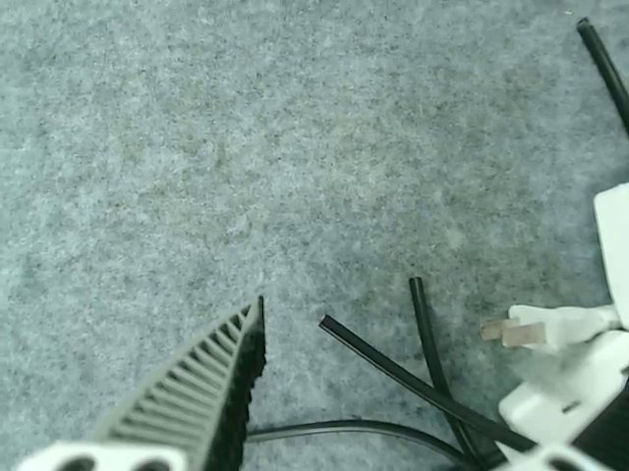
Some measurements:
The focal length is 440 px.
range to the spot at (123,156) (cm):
17.9
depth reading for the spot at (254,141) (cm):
17.7
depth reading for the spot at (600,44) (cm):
17.1
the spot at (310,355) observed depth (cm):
16.1
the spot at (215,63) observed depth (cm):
18.4
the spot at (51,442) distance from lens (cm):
16.1
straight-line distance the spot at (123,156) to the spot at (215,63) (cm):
5.4
